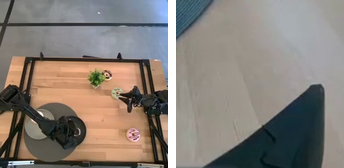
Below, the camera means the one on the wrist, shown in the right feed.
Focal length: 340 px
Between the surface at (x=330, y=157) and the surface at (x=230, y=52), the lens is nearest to the surface at (x=330, y=157).
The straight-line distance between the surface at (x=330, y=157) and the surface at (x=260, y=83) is 97 mm.
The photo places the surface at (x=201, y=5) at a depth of 410 mm.
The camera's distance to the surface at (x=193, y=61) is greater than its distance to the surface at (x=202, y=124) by 62 mm.
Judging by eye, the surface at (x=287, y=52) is 305 mm from the camera.
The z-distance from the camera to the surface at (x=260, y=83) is 291 mm.
